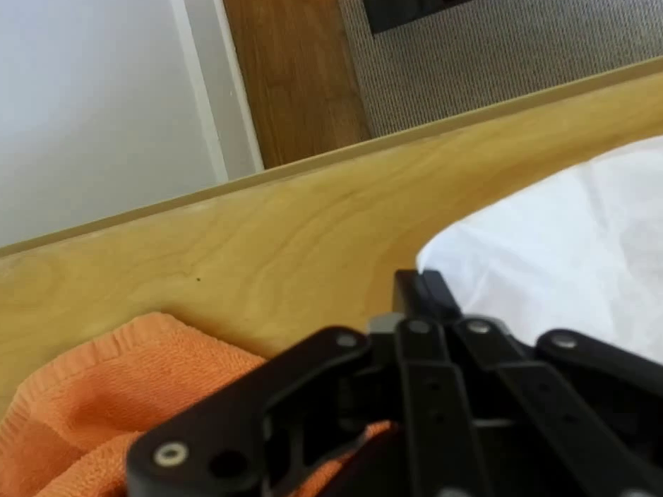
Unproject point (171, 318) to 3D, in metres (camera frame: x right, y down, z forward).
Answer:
(-0.073, 0.032, 0.235)

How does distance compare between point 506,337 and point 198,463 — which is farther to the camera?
point 506,337

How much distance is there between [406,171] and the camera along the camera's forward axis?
215 mm

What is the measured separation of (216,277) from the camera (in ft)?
0.776

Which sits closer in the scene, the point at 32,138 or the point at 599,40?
the point at 32,138

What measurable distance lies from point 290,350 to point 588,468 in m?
0.062

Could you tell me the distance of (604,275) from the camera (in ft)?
0.604

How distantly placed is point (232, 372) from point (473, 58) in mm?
838

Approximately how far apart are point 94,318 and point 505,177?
0.656 feet

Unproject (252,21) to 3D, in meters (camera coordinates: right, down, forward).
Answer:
(-0.154, -0.440, 1.004)

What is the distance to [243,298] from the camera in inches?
9.25

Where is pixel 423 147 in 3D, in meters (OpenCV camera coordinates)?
(0.037, -0.041, 0.213)

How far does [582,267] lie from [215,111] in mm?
789

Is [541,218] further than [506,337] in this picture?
Yes

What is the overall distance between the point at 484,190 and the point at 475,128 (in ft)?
0.082

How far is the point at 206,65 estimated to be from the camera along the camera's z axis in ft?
2.894

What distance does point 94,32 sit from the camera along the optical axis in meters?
0.613

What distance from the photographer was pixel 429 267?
16.7 centimetres

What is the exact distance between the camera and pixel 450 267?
17.5 cm

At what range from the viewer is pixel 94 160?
0.563 metres

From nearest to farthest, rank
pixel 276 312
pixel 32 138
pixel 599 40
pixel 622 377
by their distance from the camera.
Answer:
pixel 622 377
pixel 276 312
pixel 32 138
pixel 599 40

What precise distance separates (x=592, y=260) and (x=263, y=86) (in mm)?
916

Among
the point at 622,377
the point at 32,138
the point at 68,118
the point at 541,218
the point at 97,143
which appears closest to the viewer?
the point at 622,377
